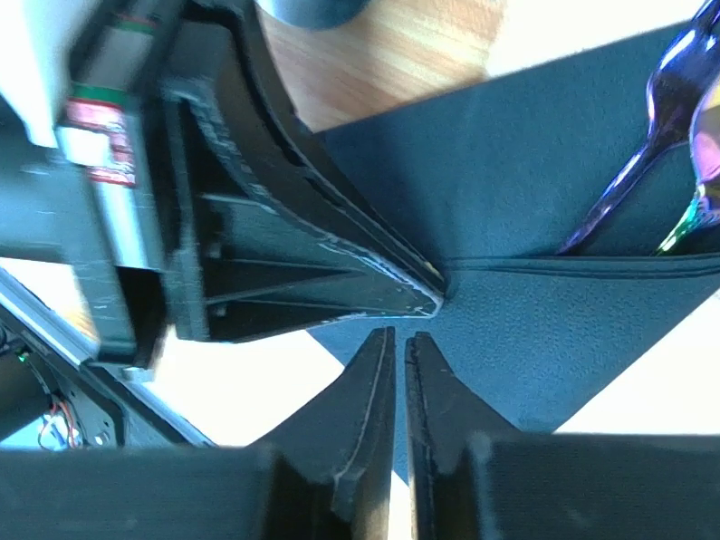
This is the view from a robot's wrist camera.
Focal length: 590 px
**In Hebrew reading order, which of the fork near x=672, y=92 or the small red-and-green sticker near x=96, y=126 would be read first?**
the fork

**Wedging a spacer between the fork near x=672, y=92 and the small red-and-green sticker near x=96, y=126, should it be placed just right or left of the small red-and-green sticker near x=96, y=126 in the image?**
right

